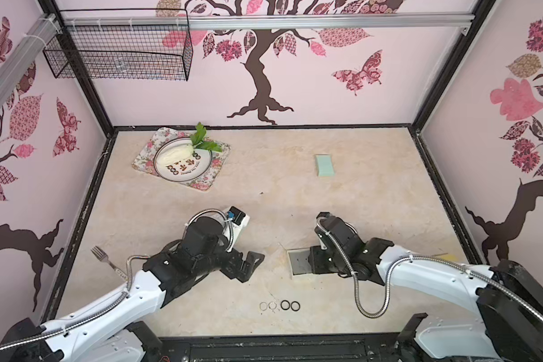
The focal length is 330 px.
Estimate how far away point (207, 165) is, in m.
1.087
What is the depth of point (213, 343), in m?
0.783
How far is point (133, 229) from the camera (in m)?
0.965
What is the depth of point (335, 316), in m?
0.819
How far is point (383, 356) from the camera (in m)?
0.743
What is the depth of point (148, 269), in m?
0.574
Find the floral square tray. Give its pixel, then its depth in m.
(171, 154), 1.082 m
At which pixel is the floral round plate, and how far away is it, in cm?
(177, 160), 109.4 cm
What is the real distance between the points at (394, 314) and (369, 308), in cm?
6.4
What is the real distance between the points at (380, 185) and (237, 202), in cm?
47.2
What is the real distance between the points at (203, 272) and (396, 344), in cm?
48.9
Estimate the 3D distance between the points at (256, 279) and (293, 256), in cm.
11.5
